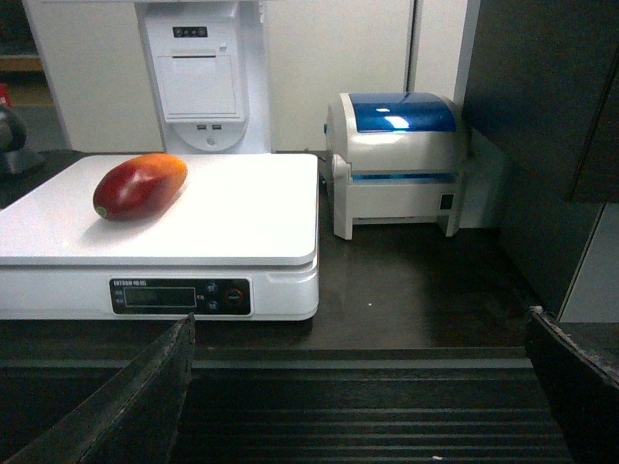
what is distance of point [242, 272] to the camera
(Unit: centimetres) Leave out the unit.
36.9

what is distance of point [388, 175] to the camera
(Unit: centimetres) Leave out the unit.
52.0

what is distance of point [264, 81] to the camera
(Unit: centimetres) Leave out the unit.
64.1

what is distance of point [351, 275] to the camera
(Unit: centimetres) Leave out the unit.
48.9

